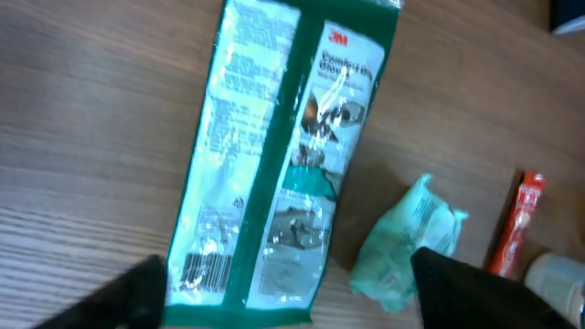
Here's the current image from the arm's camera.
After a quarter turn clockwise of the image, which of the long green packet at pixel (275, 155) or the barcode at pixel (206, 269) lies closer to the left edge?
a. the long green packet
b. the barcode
b
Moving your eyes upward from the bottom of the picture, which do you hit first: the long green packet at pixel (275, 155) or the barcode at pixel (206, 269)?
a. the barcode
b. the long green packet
a
